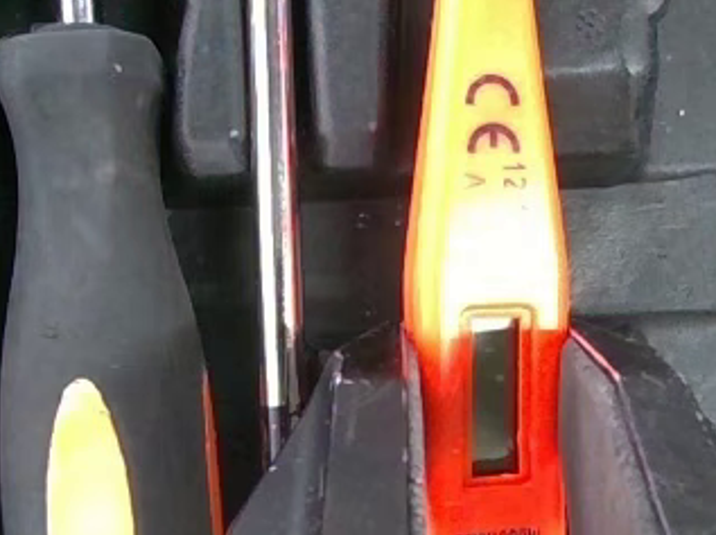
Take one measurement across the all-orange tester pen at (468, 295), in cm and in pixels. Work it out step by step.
Actual size ≈ 1.7 cm
Edges: (403, 295), (568, 295)
Size in pixels = 568 − 403 = 165 px
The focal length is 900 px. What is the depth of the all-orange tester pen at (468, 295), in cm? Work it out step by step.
Depth = focal length × actual size ÷ size in pixels = 900 × 1.7 ÷ 165 = 9.3 cm
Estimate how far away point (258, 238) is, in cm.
10.2
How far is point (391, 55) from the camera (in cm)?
10.4
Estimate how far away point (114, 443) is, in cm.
9.2
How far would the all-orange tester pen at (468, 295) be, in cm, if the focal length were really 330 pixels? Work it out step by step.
Depth = focal length × actual size ÷ size in pixels = 330 × 1.7 ÷ 165 = 3.4 cm
